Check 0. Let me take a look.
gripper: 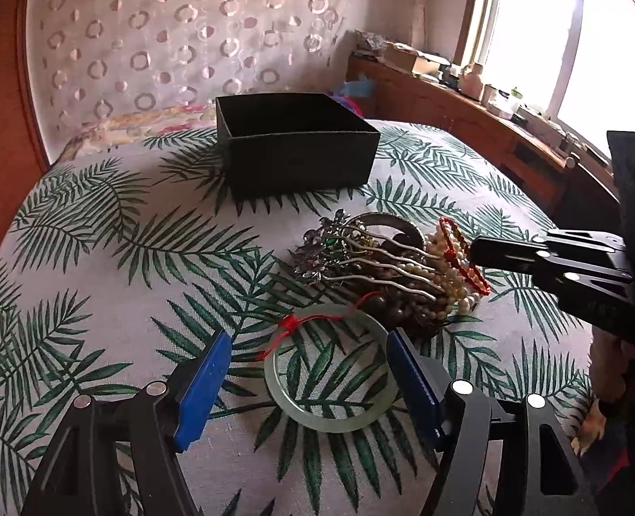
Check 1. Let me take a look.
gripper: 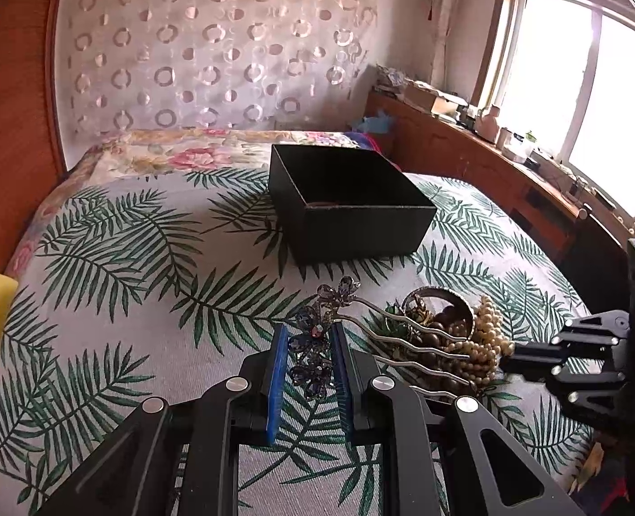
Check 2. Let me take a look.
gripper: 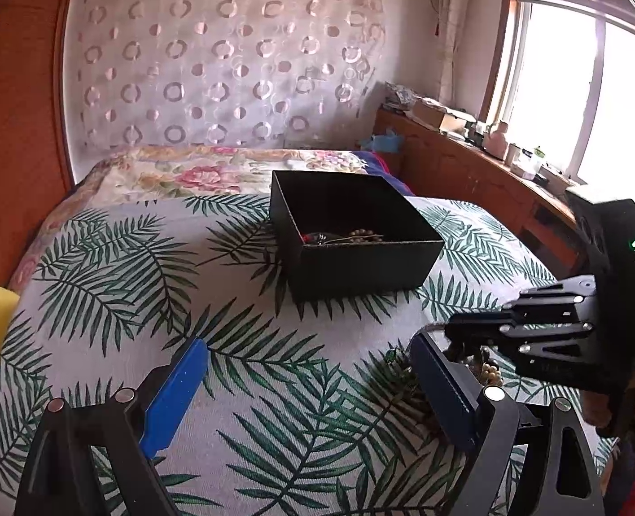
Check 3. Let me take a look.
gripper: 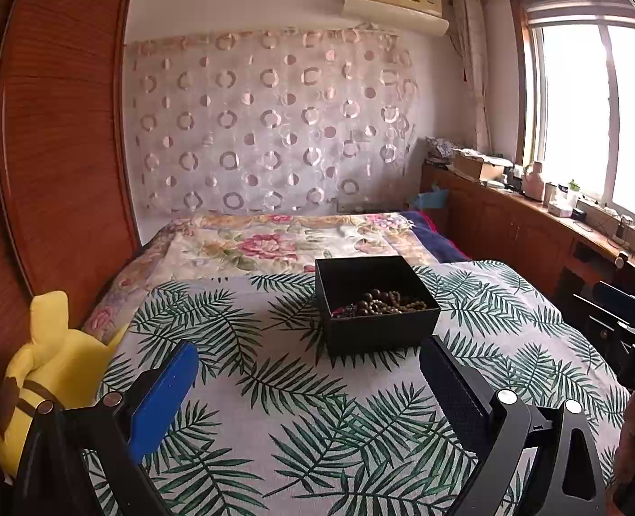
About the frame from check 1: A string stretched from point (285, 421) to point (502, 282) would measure twenty-seven centimetres.
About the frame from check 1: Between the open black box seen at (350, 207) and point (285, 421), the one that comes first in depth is point (285, 421).
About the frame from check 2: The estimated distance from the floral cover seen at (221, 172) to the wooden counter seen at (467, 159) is one hundred thirty-one centimetres.
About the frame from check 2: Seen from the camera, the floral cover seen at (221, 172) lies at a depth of one hundred five centimetres.
